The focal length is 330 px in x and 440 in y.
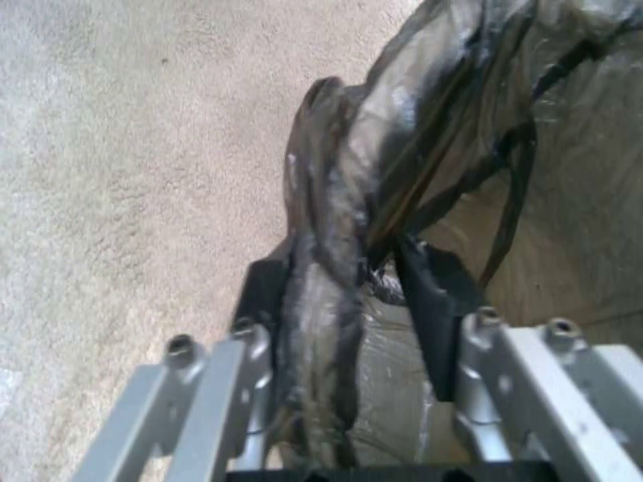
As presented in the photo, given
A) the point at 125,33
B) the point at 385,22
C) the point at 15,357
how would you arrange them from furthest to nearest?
the point at 385,22, the point at 125,33, the point at 15,357

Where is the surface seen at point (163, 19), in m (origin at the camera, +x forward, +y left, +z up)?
(0.389, 0.187, 0.201)

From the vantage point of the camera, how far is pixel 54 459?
0.283 meters

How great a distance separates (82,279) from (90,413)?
9.5cm

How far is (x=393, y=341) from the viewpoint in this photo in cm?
31.8

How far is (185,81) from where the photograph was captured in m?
0.381

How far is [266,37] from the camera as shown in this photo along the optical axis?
420mm

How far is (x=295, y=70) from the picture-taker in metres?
0.421

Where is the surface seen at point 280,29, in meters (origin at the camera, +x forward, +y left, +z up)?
(0.428, 0.052, 0.211)

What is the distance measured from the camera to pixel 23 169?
32.3 cm

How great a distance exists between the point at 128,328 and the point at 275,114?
0.239m

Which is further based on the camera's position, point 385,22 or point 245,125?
point 385,22

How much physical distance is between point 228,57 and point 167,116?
0.093 m

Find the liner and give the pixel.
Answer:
[334, 221]

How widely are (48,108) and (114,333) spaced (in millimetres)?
193

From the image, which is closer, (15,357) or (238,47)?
(15,357)

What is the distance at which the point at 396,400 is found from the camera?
30.6 cm

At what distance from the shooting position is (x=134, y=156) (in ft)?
1.151
